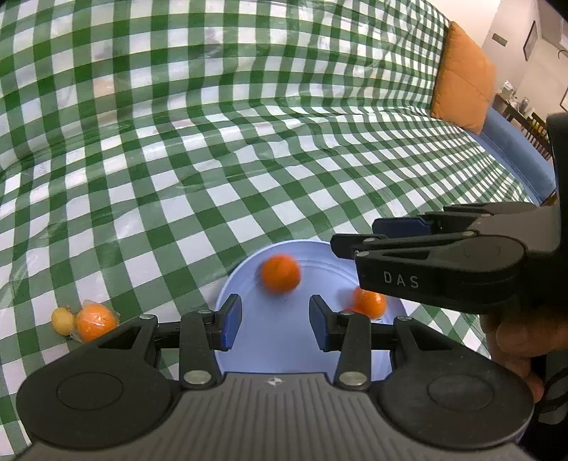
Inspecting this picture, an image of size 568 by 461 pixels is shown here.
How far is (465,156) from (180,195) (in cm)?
83.8

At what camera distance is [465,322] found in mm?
285

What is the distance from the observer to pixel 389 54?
1.785 ft

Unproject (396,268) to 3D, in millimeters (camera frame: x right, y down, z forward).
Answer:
(55, 15, 112)

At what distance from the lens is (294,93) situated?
50.4 centimetres

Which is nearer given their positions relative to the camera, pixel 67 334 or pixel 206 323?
pixel 206 323

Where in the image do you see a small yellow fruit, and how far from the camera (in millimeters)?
[61, 320], 170 millimeters

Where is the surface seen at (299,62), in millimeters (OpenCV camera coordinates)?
(45, -349, 448)

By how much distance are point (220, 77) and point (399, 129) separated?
1.543 feet

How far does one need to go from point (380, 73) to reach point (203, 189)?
58.1cm

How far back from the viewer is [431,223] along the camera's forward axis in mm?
171

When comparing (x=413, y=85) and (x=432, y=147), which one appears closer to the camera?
(x=432, y=147)

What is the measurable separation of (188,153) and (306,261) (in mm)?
225

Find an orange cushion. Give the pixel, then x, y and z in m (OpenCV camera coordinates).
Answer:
(462, 88), at (0.732, -0.584, 0.729)

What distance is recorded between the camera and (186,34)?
30.5 centimetres

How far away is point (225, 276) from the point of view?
10.17 inches

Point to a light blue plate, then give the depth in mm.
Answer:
(276, 347), 224 mm

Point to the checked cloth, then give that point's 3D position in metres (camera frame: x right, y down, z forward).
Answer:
[248, 142], at (-0.044, -0.145, 0.388)

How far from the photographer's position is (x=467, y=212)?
162 mm

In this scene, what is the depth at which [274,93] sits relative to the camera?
0.48 metres
